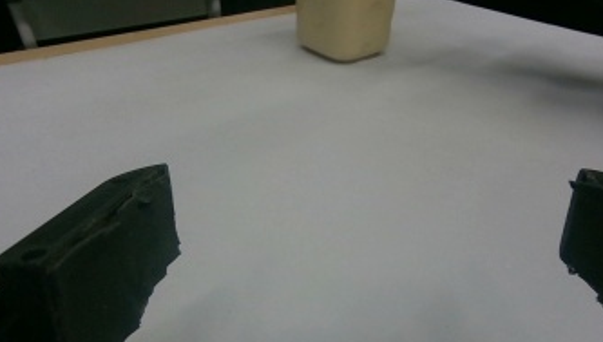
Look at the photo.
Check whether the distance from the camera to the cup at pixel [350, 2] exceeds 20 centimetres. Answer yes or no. Yes
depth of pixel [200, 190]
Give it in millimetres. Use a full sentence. The z-distance from the camera to pixel [200, 190] is 234 millimetres.
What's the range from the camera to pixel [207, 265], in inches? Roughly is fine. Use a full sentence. Along the camera's viewing axis, pixel [207, 265] is 7 inches out.
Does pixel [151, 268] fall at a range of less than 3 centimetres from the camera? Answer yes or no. No
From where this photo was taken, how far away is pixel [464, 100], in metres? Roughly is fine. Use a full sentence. The camera sees pixel [464, 100] at a depth of 0.34 metres.
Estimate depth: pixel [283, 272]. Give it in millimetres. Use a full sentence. Looking through the camera, pixel [283, 272] is about 186 millimetres away.
